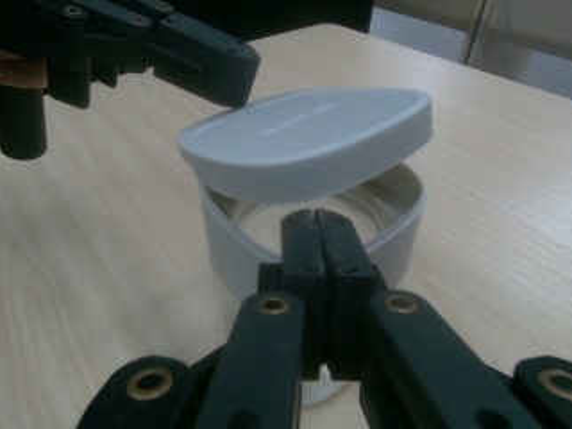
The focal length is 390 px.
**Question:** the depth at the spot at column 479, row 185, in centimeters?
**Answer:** about 31.3 cm

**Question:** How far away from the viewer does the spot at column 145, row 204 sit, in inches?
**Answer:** about 11.5 in

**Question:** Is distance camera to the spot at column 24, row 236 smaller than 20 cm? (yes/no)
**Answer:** no

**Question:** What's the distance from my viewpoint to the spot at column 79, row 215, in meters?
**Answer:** about 0.284 m

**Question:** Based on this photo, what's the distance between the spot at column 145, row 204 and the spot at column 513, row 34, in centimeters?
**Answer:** about 172.1 cm

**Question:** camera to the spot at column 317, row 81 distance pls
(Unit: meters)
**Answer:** about 0.465 m

